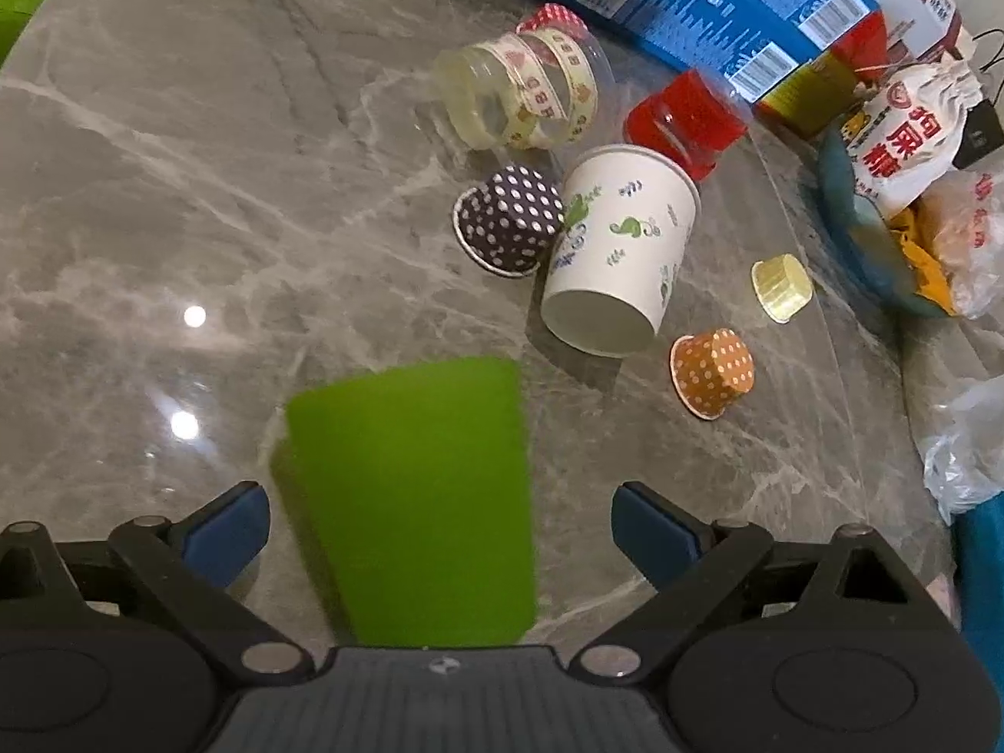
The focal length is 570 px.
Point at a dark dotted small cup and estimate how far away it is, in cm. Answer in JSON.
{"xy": [505, 220], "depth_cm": 24.2}
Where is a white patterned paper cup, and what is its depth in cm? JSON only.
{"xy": [629, 202], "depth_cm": 23.3}
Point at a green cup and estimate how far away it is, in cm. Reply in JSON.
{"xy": [411, 466], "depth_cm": 14.6}
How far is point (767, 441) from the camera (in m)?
0.311
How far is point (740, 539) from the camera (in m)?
0.089
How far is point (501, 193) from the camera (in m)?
0.242
